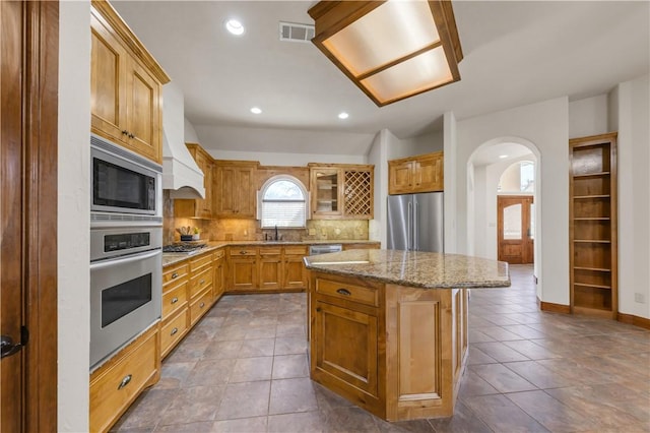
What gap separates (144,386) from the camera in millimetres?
1813

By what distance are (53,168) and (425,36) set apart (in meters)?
1.98

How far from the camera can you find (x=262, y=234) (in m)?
5.13

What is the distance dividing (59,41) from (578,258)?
534 centimetres

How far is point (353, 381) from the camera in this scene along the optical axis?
1781mm

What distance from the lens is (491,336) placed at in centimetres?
278

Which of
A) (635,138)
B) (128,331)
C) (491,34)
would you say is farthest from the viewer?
(635,138)

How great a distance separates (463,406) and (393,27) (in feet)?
8.35

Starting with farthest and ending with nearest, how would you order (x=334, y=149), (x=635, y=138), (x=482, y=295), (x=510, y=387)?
(x=334, y=149)
(x=482, y=295)
(x=635, y=138)
(x=510, y=387)

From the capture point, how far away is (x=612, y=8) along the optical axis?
206cm

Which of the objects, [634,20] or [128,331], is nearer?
[128,331]

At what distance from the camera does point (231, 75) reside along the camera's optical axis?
2.97 meters

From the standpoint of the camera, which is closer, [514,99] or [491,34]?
[491,34]

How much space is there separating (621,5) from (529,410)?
10.4 feet

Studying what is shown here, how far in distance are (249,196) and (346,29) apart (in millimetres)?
3653

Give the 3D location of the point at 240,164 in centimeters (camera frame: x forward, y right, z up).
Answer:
(479, -160, 99)

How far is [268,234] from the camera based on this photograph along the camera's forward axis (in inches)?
203

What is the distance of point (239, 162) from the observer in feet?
15.7

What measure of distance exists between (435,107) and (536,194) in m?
2.10

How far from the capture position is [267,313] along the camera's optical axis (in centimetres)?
353

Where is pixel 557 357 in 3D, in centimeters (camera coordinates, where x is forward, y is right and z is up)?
(235, 214, -130)

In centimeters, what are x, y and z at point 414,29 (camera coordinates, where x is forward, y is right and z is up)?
(161, 57, 118)

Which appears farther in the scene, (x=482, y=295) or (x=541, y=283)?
(x=482, y=295)
